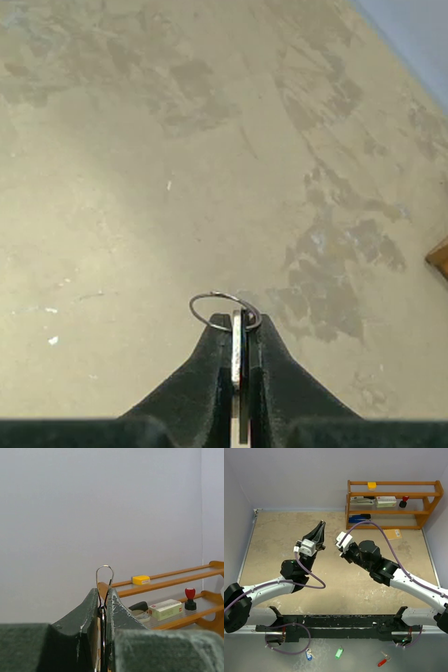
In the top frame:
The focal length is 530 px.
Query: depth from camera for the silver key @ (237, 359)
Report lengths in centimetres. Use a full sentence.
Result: From where the picture was taken, the silver key @ (237, 359) is about 10.7 cm away.
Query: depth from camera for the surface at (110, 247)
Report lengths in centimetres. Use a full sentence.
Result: From where the picture was taken, the surface at (110, 247) is about 41.5 cm away.
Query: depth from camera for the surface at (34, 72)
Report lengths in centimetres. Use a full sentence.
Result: From where the picture was taken, the surface at (34, 72) is about 46.2 cm away.
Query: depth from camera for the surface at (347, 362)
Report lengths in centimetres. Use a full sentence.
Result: From where the picture was taken, the surface at (347, 362) is about 42.9 cm away.
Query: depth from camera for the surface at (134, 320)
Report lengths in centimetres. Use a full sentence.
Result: From where the picture was taken, the surface at (134, 320) is about 39.5 cm away.
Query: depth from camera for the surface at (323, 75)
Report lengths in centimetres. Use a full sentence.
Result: From where the picture was taken, the surface at (323, 75) is about 56.3 cm away.
